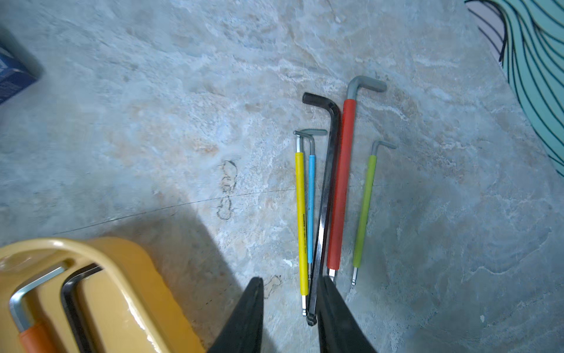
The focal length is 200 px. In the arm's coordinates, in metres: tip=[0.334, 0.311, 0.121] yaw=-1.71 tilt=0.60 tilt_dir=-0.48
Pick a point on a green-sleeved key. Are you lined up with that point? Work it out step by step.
Green-sleeved key: pixel (369, 181)
Spot straight below the gripper: (261, 238)
Error right in the picture ≈ 0.127 m
Error up in the picture ≈ 0.058 m
Picture right, in the arm's axes = (cos(yaw), sin(yaw)) = (cos(-1.71), sin(-1.71)) = (-0.139, -0.990)
Picture up, in the arm's axes = (-sin(yaw), cos(yaw)) = (0.990, -0.139)
Move = error right × picture right + error up × picture up = 0.127 × (-0.139, -0.990) + 0.058 × (0.990, -0.139) = (0.040, -0.134) m
New position = tip + move = (0.334, 0.311) + (0.040, -0.134) = (0.374, 0.177) m
Distance to move = √(0.040² + (-0.134)²) = 0.140 m
Lined up (within 0.02 m)? 0.140 ≥ 0.02, so no
